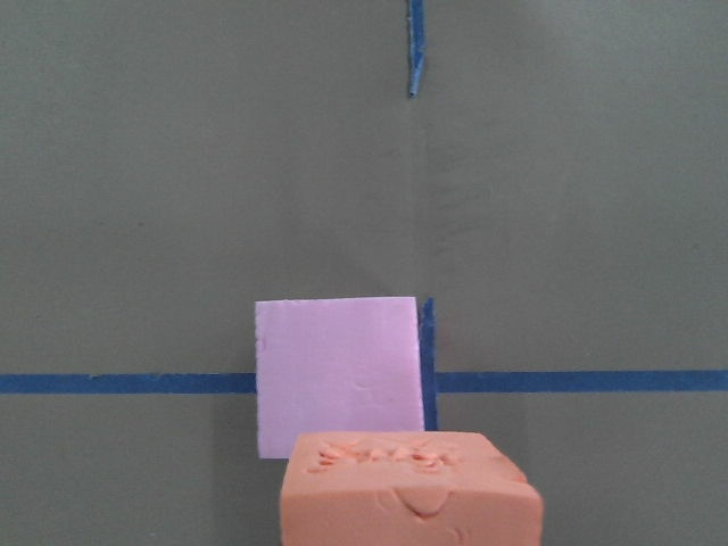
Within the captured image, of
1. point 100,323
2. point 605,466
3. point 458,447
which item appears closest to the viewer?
point 458,447

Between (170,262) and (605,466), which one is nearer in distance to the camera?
(605,466)

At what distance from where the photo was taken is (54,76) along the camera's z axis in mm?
285

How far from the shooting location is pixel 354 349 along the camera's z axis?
0.201 metres

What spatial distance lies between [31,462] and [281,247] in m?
0.164

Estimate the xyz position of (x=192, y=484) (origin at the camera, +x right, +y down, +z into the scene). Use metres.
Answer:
(-0.083, 0.101, 0.256)

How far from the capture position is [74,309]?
270 millimetres

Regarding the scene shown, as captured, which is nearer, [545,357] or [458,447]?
[458,447]

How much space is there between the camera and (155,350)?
265 millimetres

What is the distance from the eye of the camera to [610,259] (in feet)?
0.850

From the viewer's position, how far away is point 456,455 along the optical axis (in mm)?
145

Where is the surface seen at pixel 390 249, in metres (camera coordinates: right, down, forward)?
(0.013, -0.013, 0.265)

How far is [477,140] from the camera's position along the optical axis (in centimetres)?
26.9

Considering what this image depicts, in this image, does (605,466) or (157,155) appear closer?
(605,466)

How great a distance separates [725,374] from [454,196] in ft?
0.506

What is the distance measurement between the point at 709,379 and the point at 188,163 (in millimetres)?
279

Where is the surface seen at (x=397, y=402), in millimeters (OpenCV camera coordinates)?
(13, 47, 197)

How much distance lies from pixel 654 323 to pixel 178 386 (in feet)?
0.770

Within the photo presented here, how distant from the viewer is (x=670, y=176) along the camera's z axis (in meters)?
0.262

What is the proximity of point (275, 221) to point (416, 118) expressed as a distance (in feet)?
0.294

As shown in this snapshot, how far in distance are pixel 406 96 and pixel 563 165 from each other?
0.087 metres

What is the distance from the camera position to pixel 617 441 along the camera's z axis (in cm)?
24.9

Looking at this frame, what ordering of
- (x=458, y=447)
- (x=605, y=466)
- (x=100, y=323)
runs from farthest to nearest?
(x=100, y=323)
(x=605, y=466)
(x=458, y=447)
